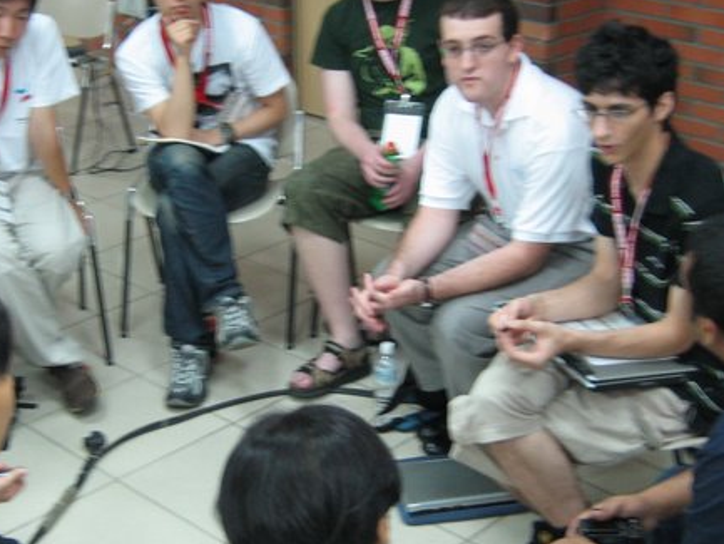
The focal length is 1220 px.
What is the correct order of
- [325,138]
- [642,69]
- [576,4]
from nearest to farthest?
[642,69]
[576,4]
[325,138]

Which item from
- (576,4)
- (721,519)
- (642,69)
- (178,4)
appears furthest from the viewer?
(576,4)

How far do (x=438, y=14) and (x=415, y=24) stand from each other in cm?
7

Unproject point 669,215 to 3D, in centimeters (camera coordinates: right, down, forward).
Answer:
(62, -11, 251)

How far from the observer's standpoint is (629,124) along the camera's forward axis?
8.23 feet

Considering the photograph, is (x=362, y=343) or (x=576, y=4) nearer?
(x=362, y=343)

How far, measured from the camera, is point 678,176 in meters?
2.50

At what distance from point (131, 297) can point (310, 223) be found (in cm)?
87

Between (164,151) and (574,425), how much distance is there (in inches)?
60.5

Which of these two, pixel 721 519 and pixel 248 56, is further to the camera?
pixel 248 56

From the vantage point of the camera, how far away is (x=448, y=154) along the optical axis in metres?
3.13

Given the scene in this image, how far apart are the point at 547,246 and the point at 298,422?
1592mm

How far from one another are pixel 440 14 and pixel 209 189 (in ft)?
2.66

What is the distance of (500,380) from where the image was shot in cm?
258

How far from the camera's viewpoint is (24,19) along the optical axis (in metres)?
3.31

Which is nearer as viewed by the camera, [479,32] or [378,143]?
[479,32]

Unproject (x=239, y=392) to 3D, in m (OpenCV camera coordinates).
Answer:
(-0.35, 0.35, 3.48)

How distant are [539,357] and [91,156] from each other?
3201 mm

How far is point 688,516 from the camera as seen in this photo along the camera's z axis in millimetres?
1806

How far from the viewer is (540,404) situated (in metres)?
2.59

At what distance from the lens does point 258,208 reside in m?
3.63

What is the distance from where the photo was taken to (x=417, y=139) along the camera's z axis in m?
3.47

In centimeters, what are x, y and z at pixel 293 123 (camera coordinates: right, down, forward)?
(-22, -47, 389)
